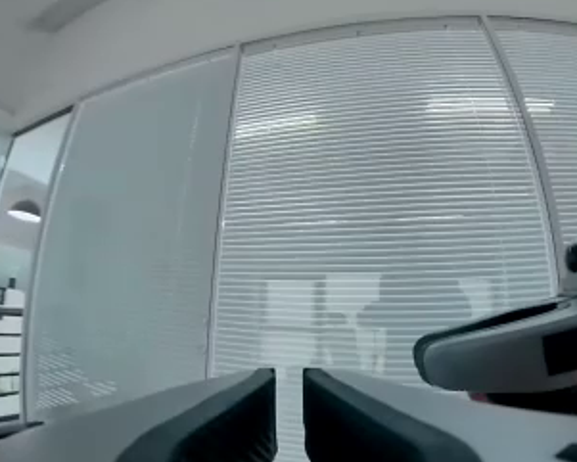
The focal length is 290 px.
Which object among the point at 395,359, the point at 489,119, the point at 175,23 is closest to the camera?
the point at 395,359

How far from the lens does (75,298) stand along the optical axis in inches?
43.38

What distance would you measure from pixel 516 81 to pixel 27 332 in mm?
2465

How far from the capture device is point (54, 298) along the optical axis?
44.98 inches

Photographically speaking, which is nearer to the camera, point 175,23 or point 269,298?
point 269,298

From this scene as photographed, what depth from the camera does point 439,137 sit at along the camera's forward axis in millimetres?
880

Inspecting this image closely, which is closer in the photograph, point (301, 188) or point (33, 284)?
point (301, 188)

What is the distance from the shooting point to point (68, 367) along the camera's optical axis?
40.45 inches

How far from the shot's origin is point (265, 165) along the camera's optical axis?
3.326ft

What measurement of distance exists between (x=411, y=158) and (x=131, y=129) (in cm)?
125.8

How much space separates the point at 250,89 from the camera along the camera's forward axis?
3.708ft

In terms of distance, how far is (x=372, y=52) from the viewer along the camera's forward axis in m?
1.030

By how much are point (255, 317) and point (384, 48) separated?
3.704 ft

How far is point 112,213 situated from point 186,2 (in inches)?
52.95

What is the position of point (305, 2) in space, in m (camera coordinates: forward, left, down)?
(1.169, -0.086, -1.093)

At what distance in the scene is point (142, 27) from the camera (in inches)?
58.08

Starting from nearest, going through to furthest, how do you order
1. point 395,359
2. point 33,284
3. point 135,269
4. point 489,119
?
point 395,359 < point 489,119 < point 135,269 < point 33,284

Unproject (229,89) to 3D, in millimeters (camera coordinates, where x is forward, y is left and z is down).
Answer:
(1160, 256, -615)

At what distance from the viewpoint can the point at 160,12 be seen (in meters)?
1.474

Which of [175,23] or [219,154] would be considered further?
[175,23]

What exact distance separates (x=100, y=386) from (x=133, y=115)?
1257mm

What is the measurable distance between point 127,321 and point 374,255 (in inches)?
36.70

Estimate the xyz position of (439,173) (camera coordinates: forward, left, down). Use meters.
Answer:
(0.851, -0.482, -0.183)
